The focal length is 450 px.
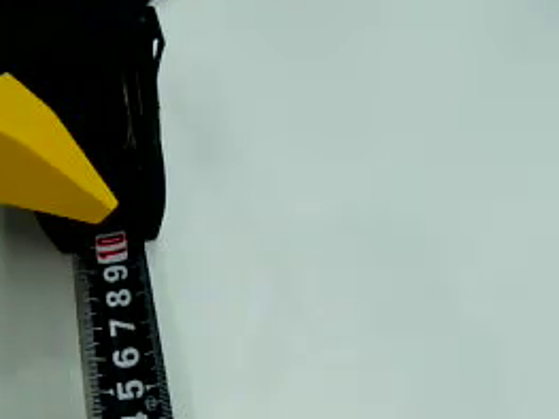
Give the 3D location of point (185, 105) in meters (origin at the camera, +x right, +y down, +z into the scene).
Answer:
(-0.040, -0.048, 0.199)

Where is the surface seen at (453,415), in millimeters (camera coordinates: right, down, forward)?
(66, 67, 141)

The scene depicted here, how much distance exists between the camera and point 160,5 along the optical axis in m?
0.25

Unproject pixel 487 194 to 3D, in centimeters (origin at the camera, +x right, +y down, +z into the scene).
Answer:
(10.3, -1.3, 20.7)

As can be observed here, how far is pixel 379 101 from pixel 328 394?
15.0 cm

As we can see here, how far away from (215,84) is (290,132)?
44 mm

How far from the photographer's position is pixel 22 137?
9.2cm

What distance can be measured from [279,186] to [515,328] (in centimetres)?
11.5

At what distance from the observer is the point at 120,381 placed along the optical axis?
11.3 centimetres

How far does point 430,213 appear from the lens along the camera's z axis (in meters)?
0.19

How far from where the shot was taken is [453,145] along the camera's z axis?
220 millimetres

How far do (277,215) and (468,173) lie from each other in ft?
0.35

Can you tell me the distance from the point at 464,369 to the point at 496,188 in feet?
0.33

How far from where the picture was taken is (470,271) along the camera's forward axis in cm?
17.8

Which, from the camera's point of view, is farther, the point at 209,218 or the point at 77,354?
the point at 209,218

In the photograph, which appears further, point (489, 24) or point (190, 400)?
point (489, 24)

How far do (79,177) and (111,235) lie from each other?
43mm

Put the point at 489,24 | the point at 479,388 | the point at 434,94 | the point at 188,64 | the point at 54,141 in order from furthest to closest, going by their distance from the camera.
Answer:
the point at 489,24 → the point at 434,94 → the point at 188,64 → the point at 479,388 → the point at 54,141

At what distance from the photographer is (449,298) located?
0.17 metres

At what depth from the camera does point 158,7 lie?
24.8cm

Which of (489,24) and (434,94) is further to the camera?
(489,24)

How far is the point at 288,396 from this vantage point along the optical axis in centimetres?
13.4

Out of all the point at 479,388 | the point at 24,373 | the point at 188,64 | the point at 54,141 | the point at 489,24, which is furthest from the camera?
the point at 489,24
